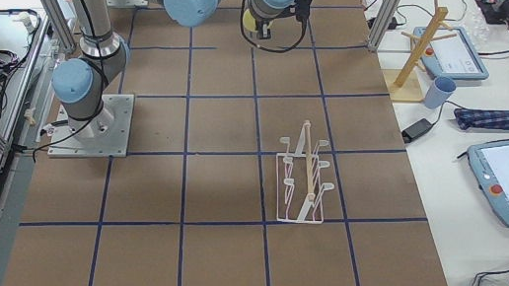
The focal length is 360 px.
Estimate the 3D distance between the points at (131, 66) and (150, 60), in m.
0.075
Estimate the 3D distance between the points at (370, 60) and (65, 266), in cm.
126.8
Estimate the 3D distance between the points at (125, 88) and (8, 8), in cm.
184.1
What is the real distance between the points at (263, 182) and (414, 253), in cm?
46.3
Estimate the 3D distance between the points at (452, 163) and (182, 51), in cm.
104.7
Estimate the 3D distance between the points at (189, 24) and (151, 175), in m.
0.630
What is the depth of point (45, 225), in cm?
106.0
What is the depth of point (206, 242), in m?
1.037
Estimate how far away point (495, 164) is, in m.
1.202
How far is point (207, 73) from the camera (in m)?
1.355
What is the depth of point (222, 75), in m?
1.351
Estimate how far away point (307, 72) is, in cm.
135.2
